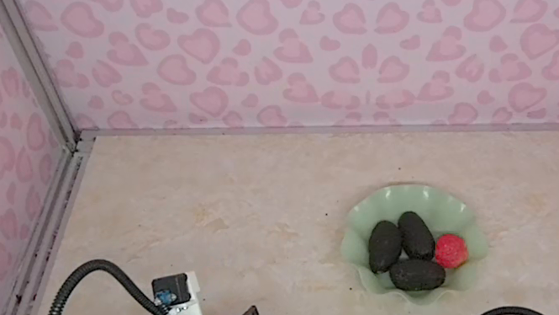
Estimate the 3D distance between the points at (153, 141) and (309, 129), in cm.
30.6
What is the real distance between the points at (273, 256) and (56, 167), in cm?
51.0
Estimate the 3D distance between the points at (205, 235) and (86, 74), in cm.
38.3
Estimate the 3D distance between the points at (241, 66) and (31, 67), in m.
0.370
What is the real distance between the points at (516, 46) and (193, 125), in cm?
63.9
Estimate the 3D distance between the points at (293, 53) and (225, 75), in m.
0.136
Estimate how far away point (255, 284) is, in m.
1.021
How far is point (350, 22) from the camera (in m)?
1.087
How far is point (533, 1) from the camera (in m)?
1.062
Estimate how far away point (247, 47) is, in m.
1.124
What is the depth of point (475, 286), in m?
1.001
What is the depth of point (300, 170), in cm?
118.2
